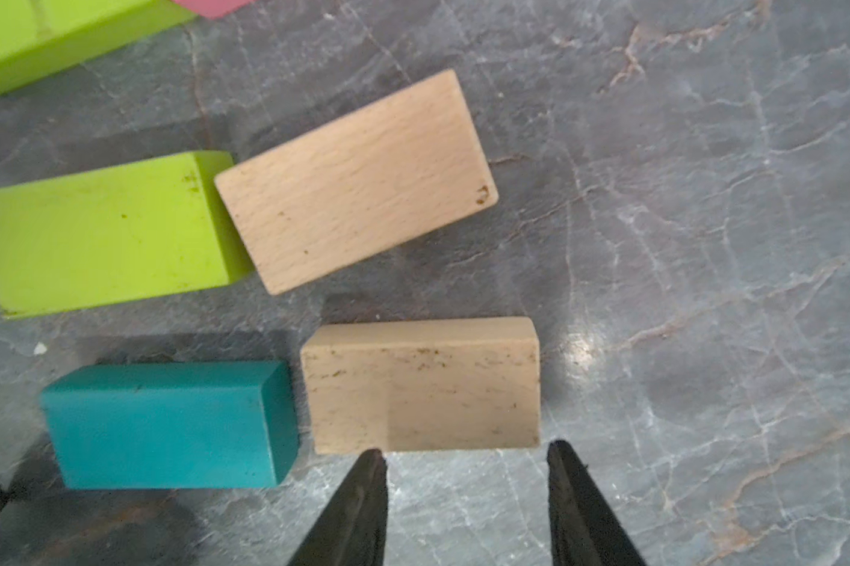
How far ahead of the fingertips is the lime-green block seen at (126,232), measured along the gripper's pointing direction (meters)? 0.024
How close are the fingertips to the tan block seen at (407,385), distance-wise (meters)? 0.025
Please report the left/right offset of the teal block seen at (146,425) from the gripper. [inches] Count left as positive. +3.4
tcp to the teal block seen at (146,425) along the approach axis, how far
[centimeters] 1.5
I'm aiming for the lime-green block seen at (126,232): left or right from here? left
